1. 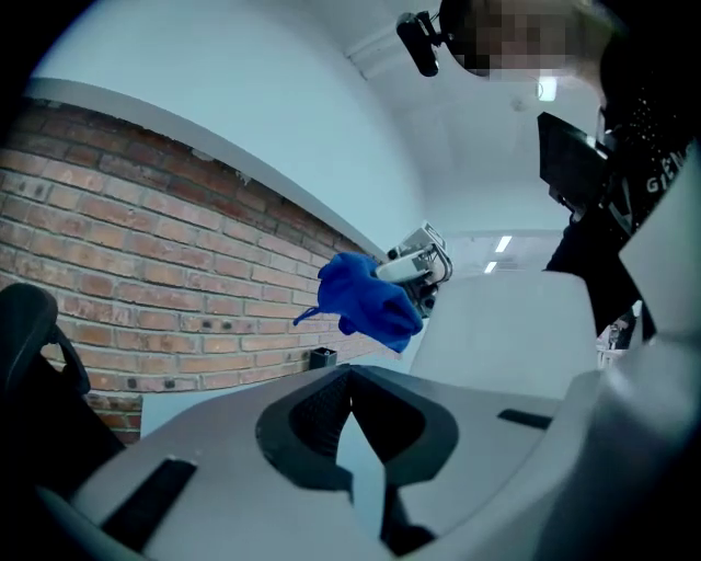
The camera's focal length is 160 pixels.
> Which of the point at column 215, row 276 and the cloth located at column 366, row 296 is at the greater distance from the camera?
the point at column 215, row 276
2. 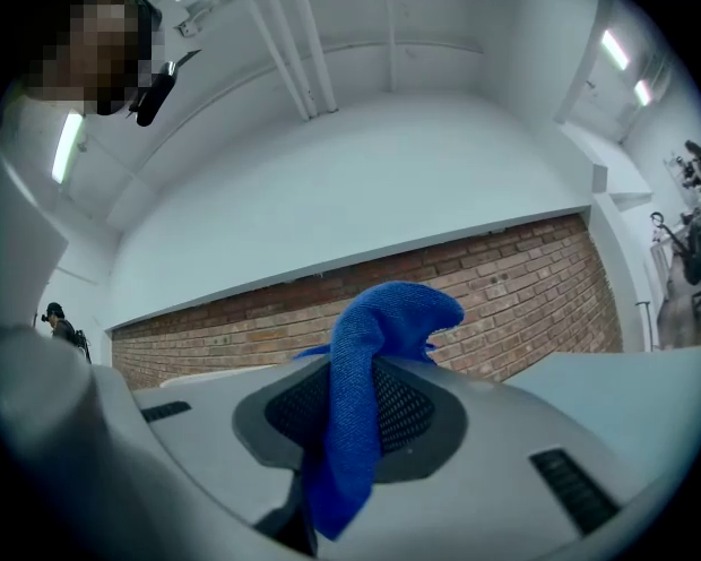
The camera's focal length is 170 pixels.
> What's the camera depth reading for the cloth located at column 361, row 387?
9.3 centimeters
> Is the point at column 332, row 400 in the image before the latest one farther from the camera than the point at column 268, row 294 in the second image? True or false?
false
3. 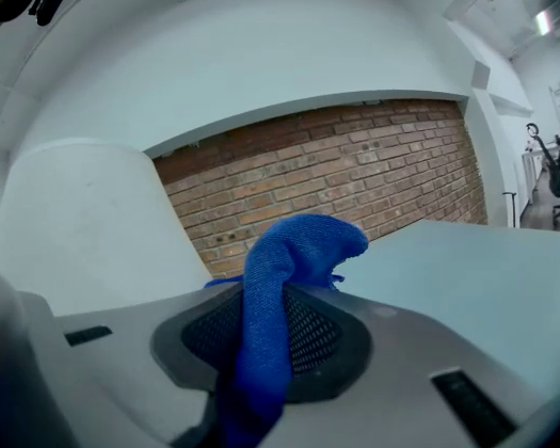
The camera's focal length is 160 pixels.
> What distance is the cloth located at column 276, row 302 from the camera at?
10.2 centimeters
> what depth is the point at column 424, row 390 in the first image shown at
7.2 centimeters
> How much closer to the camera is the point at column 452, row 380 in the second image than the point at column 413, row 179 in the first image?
161.7 centimeters
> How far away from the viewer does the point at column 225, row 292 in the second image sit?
77.2 centimeters
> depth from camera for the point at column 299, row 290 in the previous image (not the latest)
81.8 centimeters
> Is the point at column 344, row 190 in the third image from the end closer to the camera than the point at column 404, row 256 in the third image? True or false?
false
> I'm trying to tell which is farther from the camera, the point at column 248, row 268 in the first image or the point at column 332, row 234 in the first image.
the point at column 332, row 234 in the first image
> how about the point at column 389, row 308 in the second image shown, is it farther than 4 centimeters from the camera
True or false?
true
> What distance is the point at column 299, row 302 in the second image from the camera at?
80.0 centimeters
